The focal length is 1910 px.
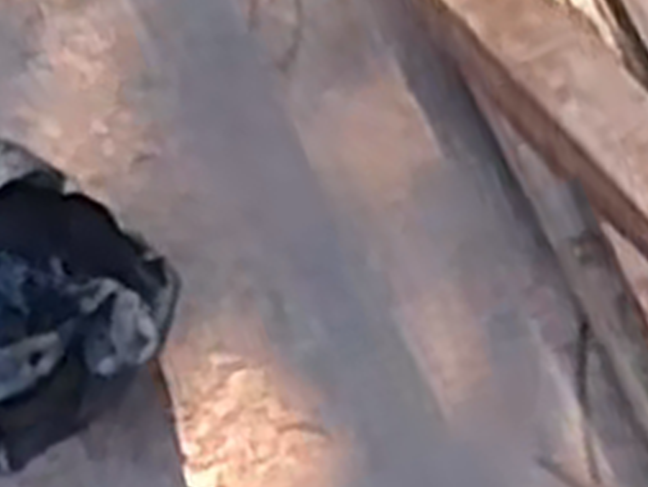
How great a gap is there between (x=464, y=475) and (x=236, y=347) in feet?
0.484

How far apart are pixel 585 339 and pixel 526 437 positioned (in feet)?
0.216

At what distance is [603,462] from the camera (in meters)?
1.088

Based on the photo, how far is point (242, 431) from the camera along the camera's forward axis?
1086 mm

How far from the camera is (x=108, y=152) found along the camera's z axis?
1.157 metres

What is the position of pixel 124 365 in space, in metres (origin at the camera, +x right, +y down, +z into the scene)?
(-0.106, 0.064, 1.010)

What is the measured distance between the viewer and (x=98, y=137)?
1161 mm

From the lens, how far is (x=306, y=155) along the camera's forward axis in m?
1.169

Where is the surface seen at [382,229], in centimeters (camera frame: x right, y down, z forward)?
(3.5, -0.9, 115.5)

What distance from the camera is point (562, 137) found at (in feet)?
2.634

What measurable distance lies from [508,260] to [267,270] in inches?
5.62

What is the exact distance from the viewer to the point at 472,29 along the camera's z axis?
0.836 metres

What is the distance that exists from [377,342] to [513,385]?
3.19 inches

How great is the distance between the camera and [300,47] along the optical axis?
118.8 centimetres

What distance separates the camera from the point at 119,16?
3.916ft

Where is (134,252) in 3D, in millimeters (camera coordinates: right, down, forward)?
(-102, 5, 1029)
